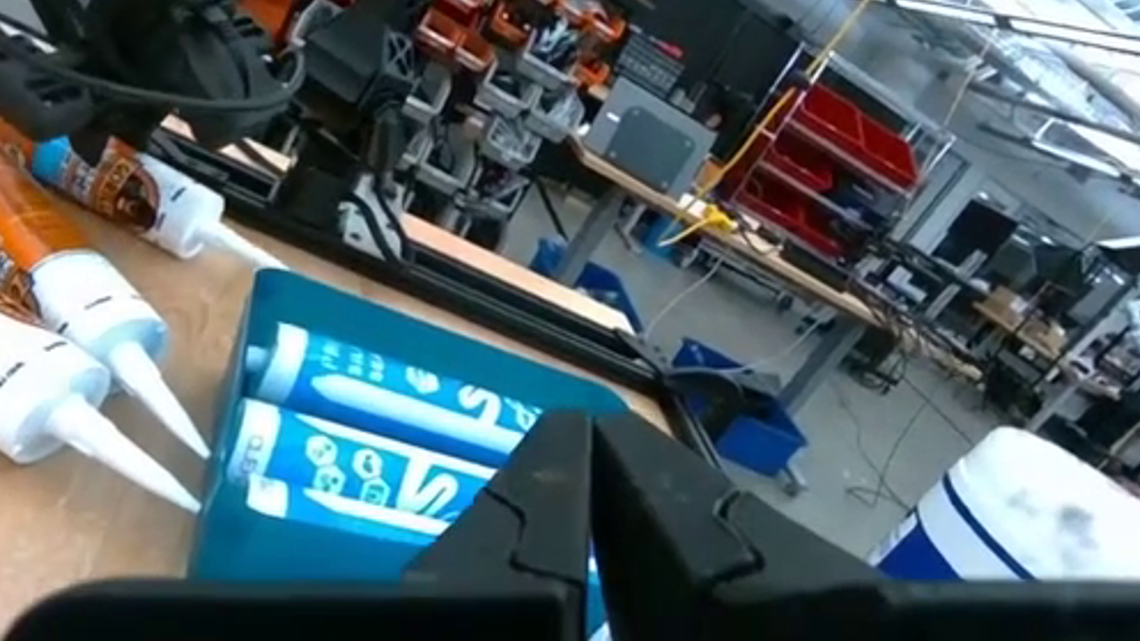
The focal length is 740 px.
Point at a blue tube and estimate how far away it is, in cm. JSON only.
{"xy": [318, 375], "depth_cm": 38.4}
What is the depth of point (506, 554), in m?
0.061
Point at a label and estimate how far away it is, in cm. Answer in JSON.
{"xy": [8, 226], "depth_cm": 36.0}
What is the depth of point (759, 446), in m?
2.786
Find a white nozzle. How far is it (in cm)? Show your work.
Location: (79, 423)
Opposite edges: (56, 409), (182, 485)
Apparent span = √((182 - 56)² + (485 - 409)²) = 147 px
Real span ≈ 5.8 cm
Distance = focal length · real span / apparent span = 740 · 5.8 / 147 = 29.2 cm
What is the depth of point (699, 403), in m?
0.699
